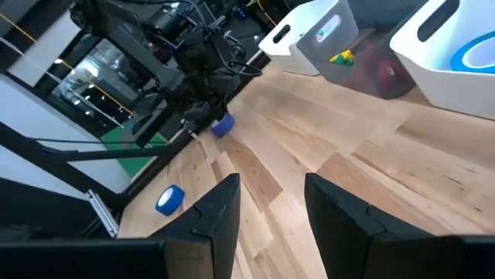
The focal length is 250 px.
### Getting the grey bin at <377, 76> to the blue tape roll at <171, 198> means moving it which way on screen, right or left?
left

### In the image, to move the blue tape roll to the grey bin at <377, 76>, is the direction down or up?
up

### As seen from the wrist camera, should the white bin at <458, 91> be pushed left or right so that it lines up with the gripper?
left

